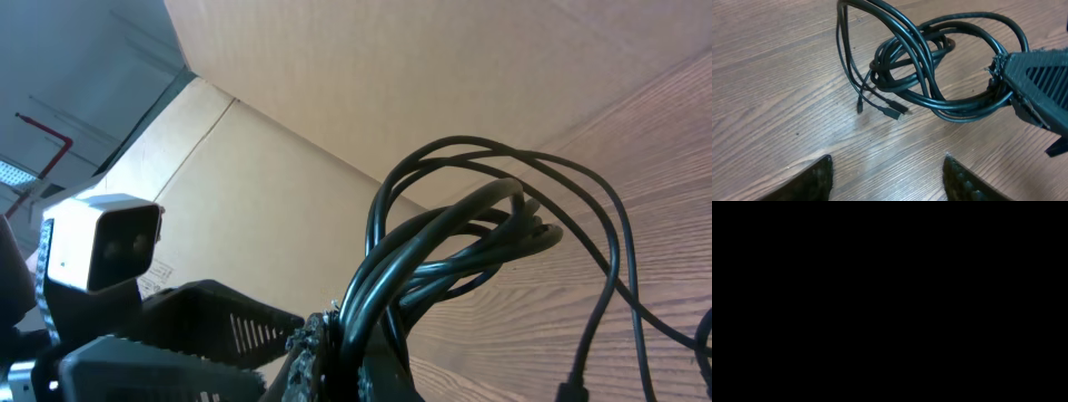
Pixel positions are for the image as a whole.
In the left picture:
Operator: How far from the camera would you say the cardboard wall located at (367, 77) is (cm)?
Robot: 64.6 centimetres
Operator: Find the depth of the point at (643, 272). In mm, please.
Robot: 306 millimetres
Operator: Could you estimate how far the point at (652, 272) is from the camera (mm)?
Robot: 299 millimetres
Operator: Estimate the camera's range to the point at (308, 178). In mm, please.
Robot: 1032 millimetres
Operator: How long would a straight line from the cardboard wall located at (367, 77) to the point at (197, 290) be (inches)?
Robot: 20.5 inches
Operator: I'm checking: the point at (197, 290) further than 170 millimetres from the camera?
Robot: Yes
